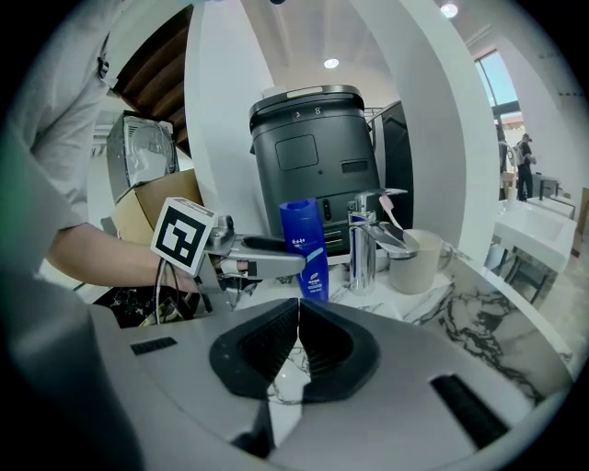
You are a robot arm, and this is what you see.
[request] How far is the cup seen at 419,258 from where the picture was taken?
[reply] 17.0 centimetres
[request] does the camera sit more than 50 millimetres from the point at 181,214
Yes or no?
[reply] Yes
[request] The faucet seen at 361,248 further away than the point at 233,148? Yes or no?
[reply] No
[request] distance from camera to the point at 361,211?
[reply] 19.2 centimetres
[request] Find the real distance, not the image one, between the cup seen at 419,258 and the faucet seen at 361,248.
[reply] 9.3 centimetres
